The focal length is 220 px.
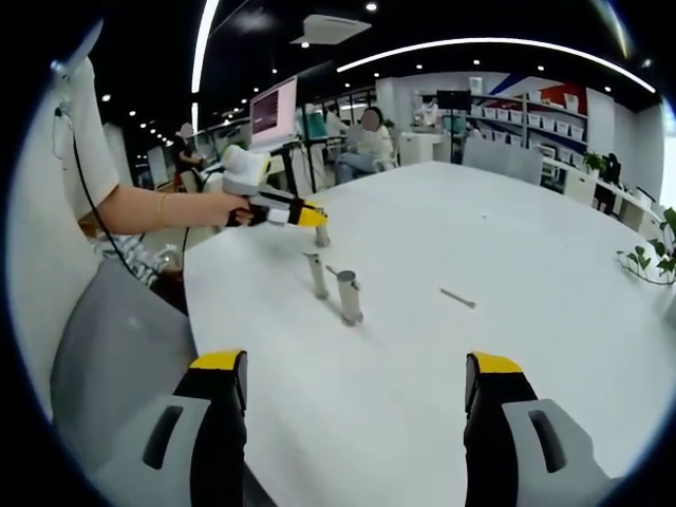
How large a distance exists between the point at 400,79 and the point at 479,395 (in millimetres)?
6896

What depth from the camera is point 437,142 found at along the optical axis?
3.327 m

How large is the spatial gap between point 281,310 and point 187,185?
148.55 inches

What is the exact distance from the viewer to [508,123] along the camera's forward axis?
3.317 meters

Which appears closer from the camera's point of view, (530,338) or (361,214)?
(530,338)

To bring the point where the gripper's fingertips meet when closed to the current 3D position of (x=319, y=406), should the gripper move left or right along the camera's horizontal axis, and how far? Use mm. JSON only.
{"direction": "left", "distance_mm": 31}

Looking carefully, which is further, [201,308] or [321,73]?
[321,73]

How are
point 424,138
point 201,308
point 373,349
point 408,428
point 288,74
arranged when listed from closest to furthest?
point 408,428
point 373,349
point 201,308
point 424,138
point 288,74

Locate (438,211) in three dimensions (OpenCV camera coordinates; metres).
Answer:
(0.210, -0.107, 0.489)

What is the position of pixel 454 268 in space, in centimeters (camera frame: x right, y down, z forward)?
(15.8, 1.7, 31.1)

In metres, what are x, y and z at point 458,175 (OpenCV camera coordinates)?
(0.441, -0.328, 0.782)

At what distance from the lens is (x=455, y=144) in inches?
139.97

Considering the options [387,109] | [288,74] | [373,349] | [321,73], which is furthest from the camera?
[387,109]

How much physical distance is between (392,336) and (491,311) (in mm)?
131

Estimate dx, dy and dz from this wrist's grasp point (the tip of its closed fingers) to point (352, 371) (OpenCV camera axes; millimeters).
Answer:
(-1, 48, 72)

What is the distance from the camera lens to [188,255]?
44.9 cm

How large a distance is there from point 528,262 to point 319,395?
37.6cm

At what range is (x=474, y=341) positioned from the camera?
202 mm

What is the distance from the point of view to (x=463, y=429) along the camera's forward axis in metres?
0.128

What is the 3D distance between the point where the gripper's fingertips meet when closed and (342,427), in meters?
0.085

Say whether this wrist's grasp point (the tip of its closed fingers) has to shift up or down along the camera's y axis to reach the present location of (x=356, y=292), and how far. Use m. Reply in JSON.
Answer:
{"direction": "up", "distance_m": 0.027}

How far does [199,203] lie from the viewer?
0.291 metres

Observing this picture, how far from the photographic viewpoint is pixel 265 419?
154mm

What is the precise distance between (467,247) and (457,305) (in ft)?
0.485

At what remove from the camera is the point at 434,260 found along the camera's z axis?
0.333 m

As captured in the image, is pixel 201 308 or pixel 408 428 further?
pixel 201 308

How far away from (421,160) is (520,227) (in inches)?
125.63
